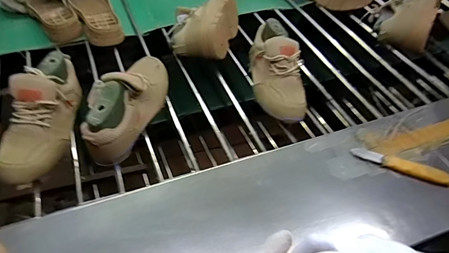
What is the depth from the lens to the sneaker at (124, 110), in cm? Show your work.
Opposite edges: (158, 59), (90, 155)
Physical size across the view ≈ 22.7 cm
Size in the image = √((158 - 90)² + (155 - 59)²) = 118 px
Focal length ≈ 330 px
Distance from the camera = focal length × physical size / size in the image = 330 × 22.7 / 118 = 63.5 cm
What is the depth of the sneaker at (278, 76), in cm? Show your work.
Opposite edges: (271, 18), (284, 122)
Physical size across the view ≈ 22.9 cm
Size in the image = √((284 - 271)² + (122 - 18)²) = 105 px
Distance from the camera = focal length × physical size / size in the image = 330 × 22.9 / 105 = 72.0 cm
